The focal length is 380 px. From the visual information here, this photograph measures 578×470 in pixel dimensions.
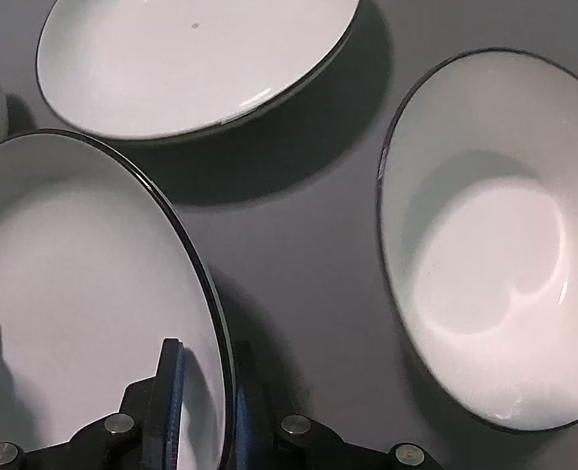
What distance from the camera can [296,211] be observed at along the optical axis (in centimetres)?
15.1

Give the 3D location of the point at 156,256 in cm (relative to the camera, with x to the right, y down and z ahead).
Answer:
(-4.5, 0.7, 12.2)

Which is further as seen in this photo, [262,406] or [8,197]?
[8,197]

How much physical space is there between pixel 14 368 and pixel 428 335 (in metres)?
0.180

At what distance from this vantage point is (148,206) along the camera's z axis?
0.369 ft

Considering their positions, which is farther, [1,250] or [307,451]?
[1,250]

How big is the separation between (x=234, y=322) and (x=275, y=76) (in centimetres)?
10.0

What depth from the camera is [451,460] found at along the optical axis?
0.124m

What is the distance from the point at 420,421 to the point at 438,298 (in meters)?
0.048

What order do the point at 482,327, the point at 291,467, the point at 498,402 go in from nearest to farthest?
the point at 291,467 → the point at 498,402 → the point at 482,327

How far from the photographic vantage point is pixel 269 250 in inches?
5.86

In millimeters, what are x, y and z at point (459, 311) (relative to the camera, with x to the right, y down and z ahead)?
(65, 27, 129)

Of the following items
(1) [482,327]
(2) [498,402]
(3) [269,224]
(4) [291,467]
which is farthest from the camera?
(3) [269,224]

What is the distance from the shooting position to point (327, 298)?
143 millimetres

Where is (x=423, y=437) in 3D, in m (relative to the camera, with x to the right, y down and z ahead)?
(0.058, 0.077, 0.127)

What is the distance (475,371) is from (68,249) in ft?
0.533

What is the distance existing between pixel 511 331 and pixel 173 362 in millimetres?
123

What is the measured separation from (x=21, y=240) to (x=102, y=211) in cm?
5.0

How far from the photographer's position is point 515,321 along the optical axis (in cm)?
12.5

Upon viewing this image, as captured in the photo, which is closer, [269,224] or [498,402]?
[498,402]

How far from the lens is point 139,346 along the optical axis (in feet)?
0.421

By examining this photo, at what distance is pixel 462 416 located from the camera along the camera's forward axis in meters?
0.127

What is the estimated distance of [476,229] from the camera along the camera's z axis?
0.134m
